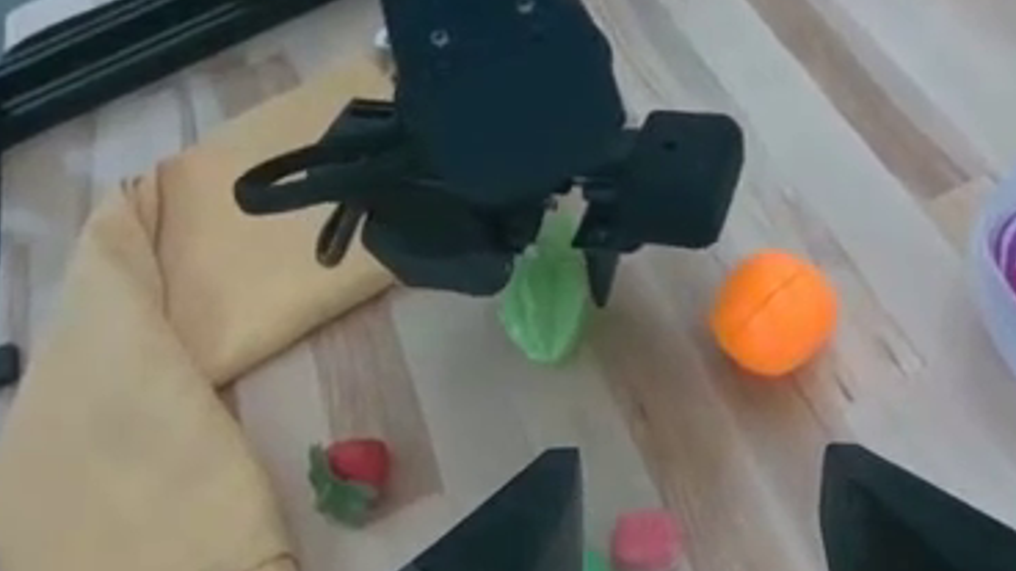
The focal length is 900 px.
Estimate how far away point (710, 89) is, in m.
0.513
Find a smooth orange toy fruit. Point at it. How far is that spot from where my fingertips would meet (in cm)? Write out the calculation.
Where the fingertips would meet: at (706, 479), depth ~ 10.9 cm
Smooth orange toy fruit: at (771, 318), depth ~ 37.4 cm
Forward = object depth - fingertip depth = 37.4 - 10.9 = 26.5 cm
Right of the fingertips ~ 5.3 cm
Down from the fingertips ~ -2.2 cm
Total distance = sqrt(forward**2 + right**2 + down**2) = sqrt(26.5**2 + 5.3**2 + (-2.2)**2) = 27.1 cm
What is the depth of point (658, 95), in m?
0.521
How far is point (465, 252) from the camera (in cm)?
31.3
